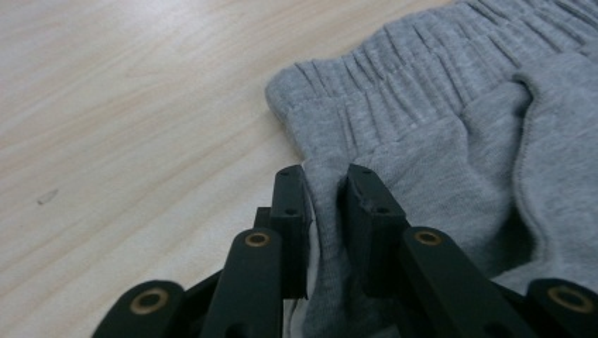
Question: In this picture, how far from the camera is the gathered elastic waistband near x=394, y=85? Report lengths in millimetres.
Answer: 123

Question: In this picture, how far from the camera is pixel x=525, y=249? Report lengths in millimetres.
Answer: 92

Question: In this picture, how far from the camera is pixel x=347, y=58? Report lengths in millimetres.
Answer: 130

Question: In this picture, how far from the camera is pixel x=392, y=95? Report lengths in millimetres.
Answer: 122

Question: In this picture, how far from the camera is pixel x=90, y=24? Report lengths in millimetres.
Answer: 160

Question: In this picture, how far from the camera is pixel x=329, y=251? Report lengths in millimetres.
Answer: 91

